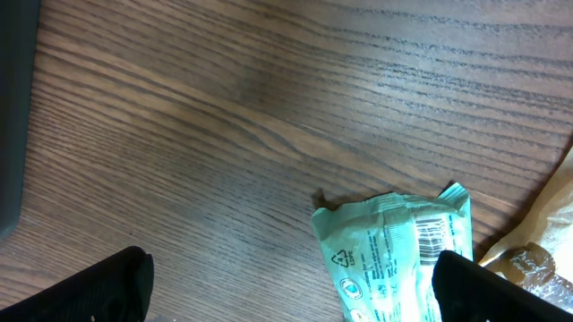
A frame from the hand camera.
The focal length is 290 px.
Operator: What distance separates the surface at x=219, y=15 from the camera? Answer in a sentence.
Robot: Measured from the camera, the surface at x=219, y=15 is 0.146 m away.
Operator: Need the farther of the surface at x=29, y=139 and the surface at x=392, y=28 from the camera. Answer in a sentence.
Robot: Of the surface at x=29, y=139 and the surface at x=392, y=28, the camera is farther from the surface at x=29, y=139.
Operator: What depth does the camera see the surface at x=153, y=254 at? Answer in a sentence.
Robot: The image puts the surface at x=153, y=254 at a depth of 0.192 m.
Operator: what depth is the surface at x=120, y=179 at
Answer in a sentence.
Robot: The distance between the camera and the surface at x=120, y=179 comes out to 0.179 m.
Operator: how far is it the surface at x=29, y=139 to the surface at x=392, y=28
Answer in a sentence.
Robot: The distance separating the surface at x=29, y=139 and the surface at x=392, y=28 is roughly 0.220 m.
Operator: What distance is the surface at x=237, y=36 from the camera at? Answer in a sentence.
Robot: The z-distance from the camera to the surface at x=237, y=36 is 0.147 m.
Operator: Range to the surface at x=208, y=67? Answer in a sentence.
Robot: Relative to the camera, the surface at x=208, y=67 sits at a depth of 0.153 m.
